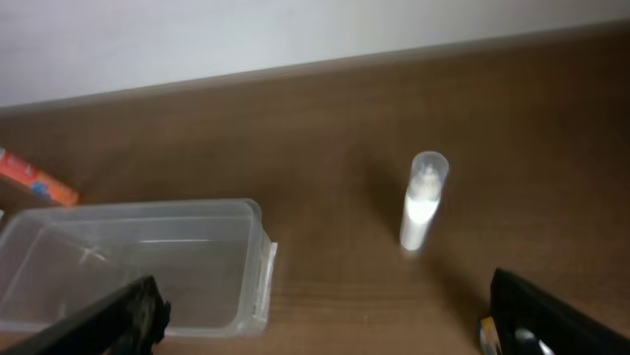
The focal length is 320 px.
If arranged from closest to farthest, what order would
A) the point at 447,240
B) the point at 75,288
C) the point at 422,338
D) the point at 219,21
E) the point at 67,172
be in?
the point at 422,338
the point at 447,240
the point at 75,288
the point at 219,21
the point at 67,172

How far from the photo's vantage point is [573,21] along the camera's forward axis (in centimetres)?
50.2

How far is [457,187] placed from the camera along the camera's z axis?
1.332ft

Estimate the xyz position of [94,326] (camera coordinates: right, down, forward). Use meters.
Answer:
(-0.046, 0.032, 0.066)

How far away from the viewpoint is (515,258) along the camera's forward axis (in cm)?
35.2

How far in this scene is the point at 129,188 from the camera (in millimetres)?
506

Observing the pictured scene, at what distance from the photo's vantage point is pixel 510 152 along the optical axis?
41.8cm

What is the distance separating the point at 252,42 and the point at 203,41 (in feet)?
0.28

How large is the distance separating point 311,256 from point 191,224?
0.502ft

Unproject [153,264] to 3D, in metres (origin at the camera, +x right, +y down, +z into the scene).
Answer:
(-0.215, 0.119, 0.429)

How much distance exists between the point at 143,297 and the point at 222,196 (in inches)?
15.42

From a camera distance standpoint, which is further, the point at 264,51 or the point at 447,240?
the point at 264,51

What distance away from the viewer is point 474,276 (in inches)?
13.78

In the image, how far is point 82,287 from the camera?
16.99 inches

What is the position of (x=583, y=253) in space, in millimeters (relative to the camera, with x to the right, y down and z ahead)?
(293, 84, 342)

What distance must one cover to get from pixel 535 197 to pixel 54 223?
600 millimetres

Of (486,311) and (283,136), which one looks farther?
(283,136)

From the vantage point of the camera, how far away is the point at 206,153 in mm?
514

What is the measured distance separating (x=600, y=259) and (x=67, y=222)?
0.62 metres

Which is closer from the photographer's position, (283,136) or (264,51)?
(283,136)

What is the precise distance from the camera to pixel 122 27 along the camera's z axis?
52.7 centimetres

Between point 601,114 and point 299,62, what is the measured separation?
1.498ft

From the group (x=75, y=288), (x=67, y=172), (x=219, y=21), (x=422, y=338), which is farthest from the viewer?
(x=67, y=172)
